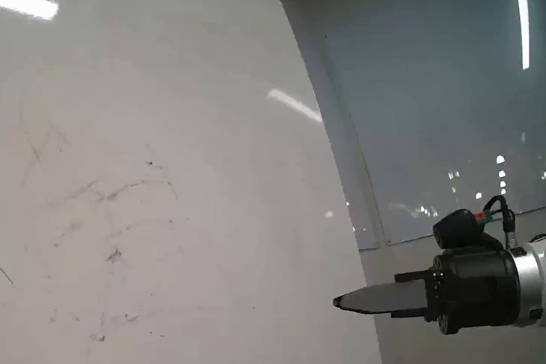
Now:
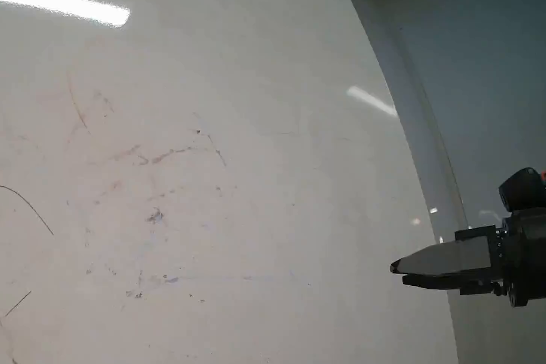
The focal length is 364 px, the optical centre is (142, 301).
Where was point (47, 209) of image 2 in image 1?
[5, 256]
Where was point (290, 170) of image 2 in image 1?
[234, 198]
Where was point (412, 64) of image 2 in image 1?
[334, 70]
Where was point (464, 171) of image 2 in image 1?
[380, 173]
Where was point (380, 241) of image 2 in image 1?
[312, 257]
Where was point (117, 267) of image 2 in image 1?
[80, 312]
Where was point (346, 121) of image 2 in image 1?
[282, 143]
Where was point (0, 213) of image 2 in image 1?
out of view
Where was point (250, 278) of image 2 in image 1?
[203, 308]
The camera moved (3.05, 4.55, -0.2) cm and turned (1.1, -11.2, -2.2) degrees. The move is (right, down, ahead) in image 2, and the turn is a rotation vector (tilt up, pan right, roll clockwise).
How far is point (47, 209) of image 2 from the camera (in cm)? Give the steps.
Same point in image 1: (5, 256)
Lens distortion: small
Without the rotation = (5, 256) rotated by (-1.1, 11.2, 2.2) degrees = (83, 262)
Disparity in y = 262 - 209 = 53 px
Pixels from centre = 262 - 301 = -39 px
Depth = (focal length * move down - pixels from centre * move ahead) / disparity = (364 * 4.55 - (-39) * (-0.2)) / 53 = (1656.2 - 7.8) / 53 = 1648.4 / 53 = 31.1 cm
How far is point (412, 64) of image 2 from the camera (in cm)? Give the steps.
Same point in image 1: (334, 70)
Lens distortion: too large to triangulate
Estimated depth ~ 159.8 cm
